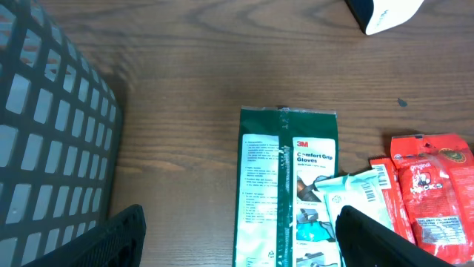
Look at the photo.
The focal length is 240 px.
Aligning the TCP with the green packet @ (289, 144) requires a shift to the right.
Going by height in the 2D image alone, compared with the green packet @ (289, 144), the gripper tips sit lower.
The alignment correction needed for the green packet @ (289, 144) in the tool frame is 7.0 centimetres right and 8.8 centimetres down.
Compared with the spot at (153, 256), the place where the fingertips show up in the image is higher.
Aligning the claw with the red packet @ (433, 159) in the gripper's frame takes 24.9 centimetres right and 9.1 centimetres down.
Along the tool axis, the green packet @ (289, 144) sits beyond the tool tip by 22.2 centimetres.
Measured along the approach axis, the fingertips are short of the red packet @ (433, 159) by 18.8 centimetres.
